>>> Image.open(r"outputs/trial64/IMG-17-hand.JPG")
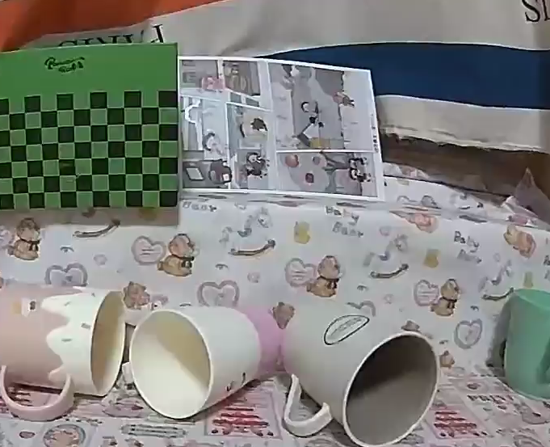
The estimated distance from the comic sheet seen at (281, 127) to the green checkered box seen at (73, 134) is 234 mm.
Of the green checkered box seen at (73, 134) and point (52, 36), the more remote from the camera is point (52, 36).
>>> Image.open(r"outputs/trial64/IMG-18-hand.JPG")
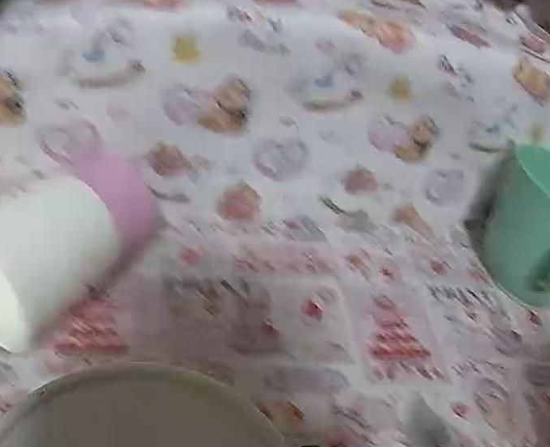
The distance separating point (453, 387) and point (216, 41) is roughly 228 mm.
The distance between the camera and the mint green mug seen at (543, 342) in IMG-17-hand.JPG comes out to 399 mm.
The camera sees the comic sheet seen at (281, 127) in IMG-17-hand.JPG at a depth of 526 mm.
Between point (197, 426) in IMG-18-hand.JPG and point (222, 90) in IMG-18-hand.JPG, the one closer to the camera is point (197, 426) in IMG-18-hand.JPG.
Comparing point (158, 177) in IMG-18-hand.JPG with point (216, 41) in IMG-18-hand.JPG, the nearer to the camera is point (216, 41) in IMG-18-hand.JPG.
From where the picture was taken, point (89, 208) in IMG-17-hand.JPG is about 387 mm away.
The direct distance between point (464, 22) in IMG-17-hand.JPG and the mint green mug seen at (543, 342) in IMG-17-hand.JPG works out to 317 mm.
